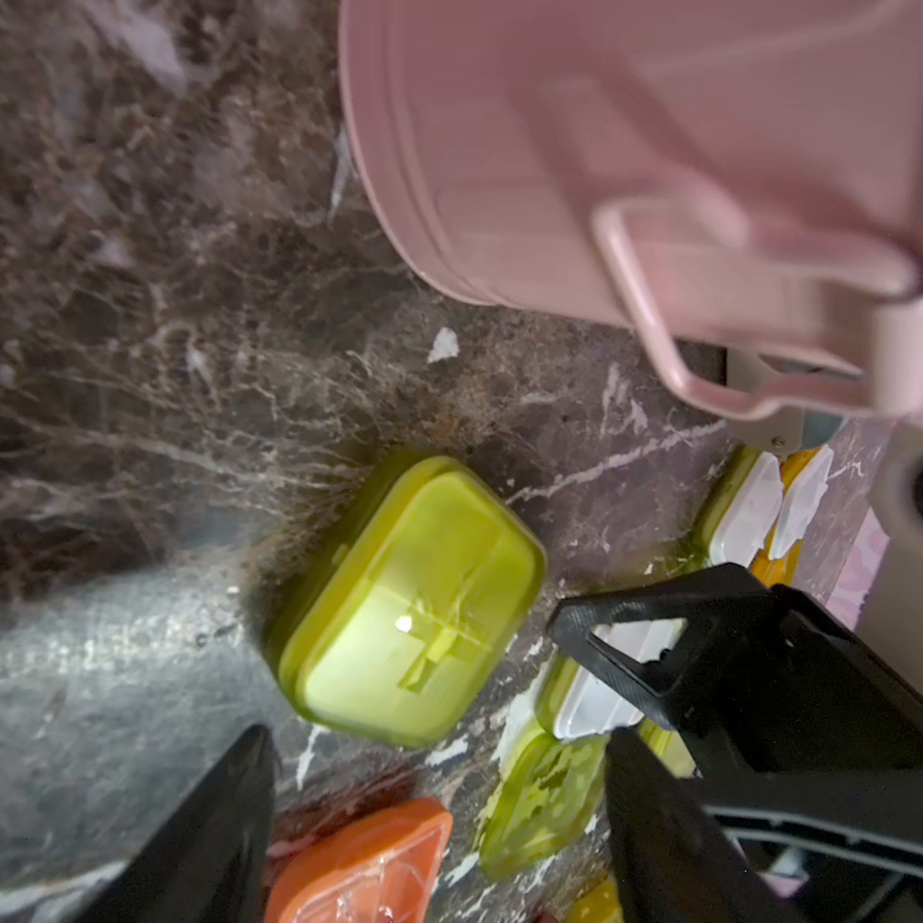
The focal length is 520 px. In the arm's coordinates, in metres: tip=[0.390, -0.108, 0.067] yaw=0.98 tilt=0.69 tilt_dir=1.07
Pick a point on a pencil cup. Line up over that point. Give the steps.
Pencil cup: pixel (677, 160)
Going straight down, the gripper lands at: (339, 639)
Error right in the picture ≈ 0.020 m
Error up in the picture ≈ 0.089 m
Picture right, in the arm's axes = (cos(yaw), sin(yaw)) = (cos(0.98), sin(0.98)) = (0.557, 0.830)
Picture up, in the arm's axes = (-sin(yaw), cos(yaw)) = (-0.830, 0.557)
Move = error right * picture right + error up * picture up = 0.020 * (0.557, 0.830) + 0.089 * (-0.830, 0.557) = (-0.063, 0.066) m
Target = tip + move = (0.390, -0.108) + (-0.063, 0.066) = (0.327, -0.042) m
Length of the move = sqrt((-0.063)^2 + 0.066^2) = 0.091 m
Lined up already (within 0.02 m)? 0.091 >= 0.02, so no
